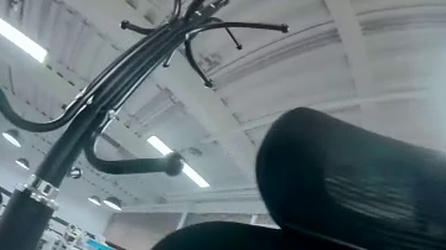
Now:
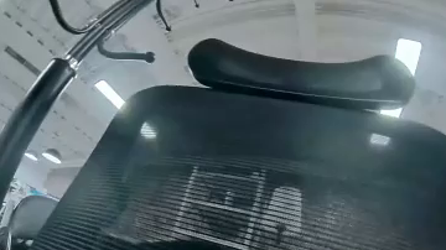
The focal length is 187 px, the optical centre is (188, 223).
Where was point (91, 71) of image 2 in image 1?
[142, 124]
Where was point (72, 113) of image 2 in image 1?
hidden
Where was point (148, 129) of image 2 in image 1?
out of view
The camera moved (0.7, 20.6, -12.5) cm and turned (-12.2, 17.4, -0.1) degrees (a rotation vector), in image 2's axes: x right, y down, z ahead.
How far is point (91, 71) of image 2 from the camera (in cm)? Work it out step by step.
Same point in image 1: (142, 124)
Lens distortion: too large to triangulate
Depth ≈ 236.1 cm
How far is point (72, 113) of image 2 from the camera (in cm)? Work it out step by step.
Same point in image 1: hidden, so can't triangulate
Depth ≈ 326.6 cm
